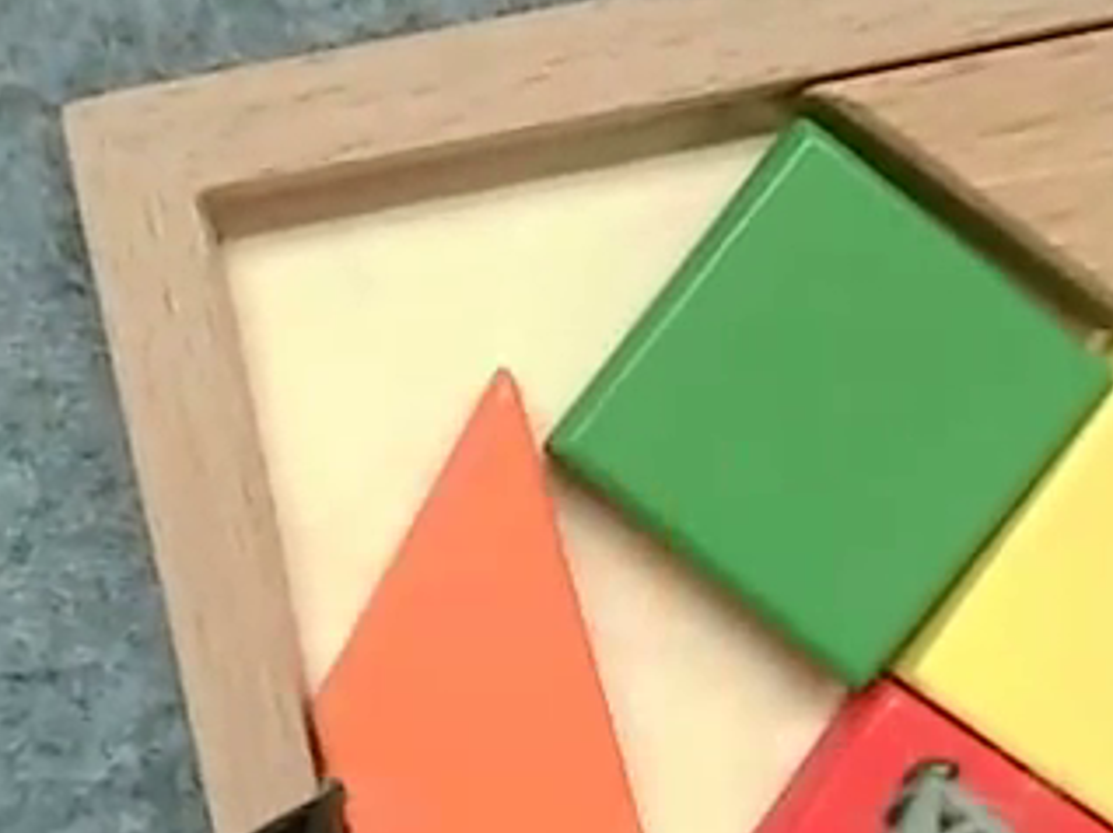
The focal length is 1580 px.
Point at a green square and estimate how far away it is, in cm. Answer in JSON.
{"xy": [827, 414], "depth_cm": 13.6}
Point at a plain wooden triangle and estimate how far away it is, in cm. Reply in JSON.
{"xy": [1107, 145], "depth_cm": 13.5}
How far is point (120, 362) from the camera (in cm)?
13.7
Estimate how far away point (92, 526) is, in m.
0.148
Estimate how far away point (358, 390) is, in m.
0.144
